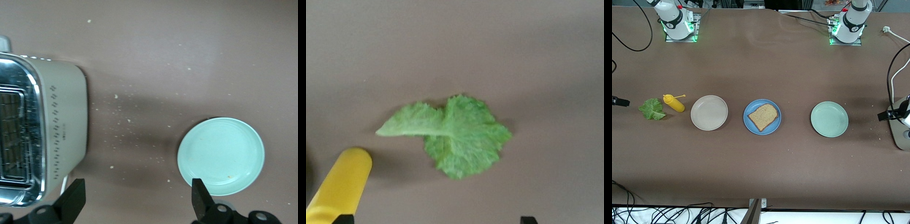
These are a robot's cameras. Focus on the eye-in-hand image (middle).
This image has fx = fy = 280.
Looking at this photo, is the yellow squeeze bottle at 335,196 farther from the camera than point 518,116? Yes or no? No.
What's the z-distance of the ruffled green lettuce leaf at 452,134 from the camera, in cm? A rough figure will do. 37cm.
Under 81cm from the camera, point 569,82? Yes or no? Yes.
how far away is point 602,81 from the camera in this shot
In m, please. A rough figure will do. 0.38m.
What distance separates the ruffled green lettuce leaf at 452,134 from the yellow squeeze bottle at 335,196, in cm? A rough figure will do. 16cm.
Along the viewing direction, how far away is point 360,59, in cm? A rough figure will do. 36cm.
